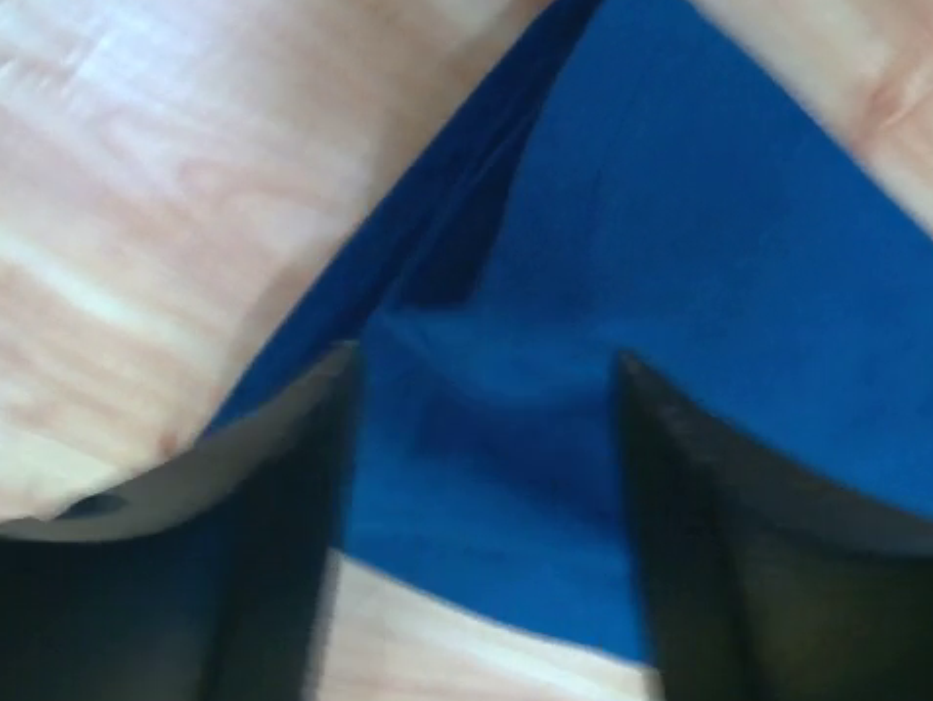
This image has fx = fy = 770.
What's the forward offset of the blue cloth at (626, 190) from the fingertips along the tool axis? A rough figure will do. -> 7 centimetres
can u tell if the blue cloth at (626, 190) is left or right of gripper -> Right
